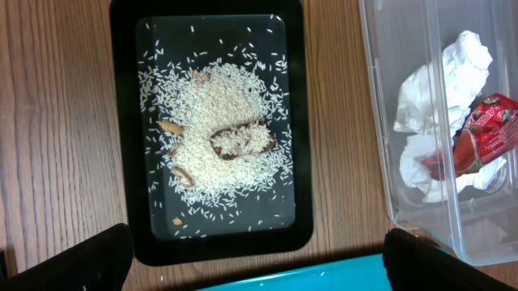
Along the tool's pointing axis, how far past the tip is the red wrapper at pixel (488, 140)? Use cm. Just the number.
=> 20.4
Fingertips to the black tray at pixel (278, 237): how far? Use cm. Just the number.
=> 23.0
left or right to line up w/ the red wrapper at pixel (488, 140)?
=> right
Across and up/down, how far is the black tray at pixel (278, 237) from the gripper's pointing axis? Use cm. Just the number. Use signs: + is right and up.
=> [2.1, -16.1]
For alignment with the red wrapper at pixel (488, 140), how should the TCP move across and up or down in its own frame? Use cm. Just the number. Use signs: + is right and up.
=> [26.5, -5.4]
